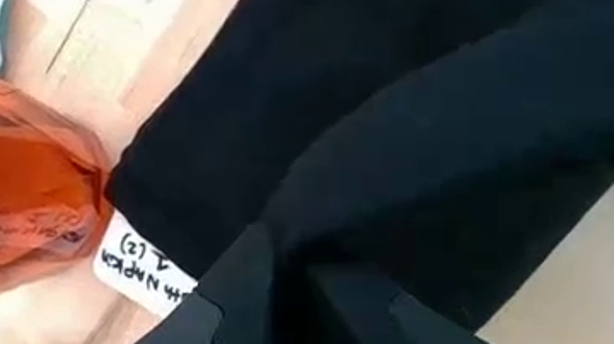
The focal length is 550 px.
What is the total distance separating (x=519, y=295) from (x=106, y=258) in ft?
0.437

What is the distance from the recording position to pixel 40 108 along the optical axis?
157 millimetres

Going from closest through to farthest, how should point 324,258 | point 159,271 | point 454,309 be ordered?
1. point 324,258
2. point 454,309
3. point 159,271

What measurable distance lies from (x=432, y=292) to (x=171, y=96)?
0.335 ft

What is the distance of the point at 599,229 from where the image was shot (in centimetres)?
17.4

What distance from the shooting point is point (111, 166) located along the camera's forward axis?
0.194 m

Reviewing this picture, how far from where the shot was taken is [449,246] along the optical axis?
6.13 inches

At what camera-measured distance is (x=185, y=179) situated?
17.8cm

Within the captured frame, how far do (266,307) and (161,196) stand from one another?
0.117m

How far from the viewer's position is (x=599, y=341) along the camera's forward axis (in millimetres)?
172

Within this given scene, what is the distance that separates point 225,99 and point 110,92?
49mm

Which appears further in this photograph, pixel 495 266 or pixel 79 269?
pixel 79 269

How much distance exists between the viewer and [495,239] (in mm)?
159

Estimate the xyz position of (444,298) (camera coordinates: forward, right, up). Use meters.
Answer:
(0.159, 0.037, -0.035)

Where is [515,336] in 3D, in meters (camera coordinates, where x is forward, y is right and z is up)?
(0.174, 0.061, -0.049)

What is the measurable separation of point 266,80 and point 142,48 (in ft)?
0.171

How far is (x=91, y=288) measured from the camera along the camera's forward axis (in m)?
0.190

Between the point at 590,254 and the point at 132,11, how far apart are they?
171 mm

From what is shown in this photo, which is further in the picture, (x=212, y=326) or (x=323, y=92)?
(x=323, y=92)

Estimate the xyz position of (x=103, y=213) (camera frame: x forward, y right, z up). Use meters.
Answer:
(0.187, -0.072, -0.015)

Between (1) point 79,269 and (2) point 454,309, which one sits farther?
(1) point 79,269

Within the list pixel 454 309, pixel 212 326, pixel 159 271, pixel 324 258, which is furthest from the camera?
pixel 159 271

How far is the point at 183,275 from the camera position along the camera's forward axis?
179 mm
